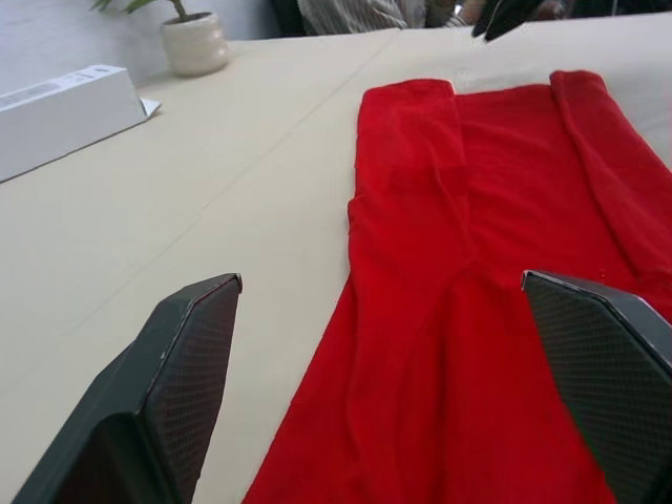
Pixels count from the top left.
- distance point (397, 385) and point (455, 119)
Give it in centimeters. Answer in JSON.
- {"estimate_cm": 27}
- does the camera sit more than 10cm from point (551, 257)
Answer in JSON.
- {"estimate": true}
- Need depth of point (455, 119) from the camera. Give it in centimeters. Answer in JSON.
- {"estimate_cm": 36}
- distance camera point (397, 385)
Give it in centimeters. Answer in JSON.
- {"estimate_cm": 17}
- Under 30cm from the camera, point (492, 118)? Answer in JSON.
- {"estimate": false}
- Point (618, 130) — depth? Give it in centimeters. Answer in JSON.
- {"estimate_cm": 31}
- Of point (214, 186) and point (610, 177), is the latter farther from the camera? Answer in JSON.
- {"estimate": false}
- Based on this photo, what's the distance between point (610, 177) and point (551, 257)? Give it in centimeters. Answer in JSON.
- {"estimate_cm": 9}
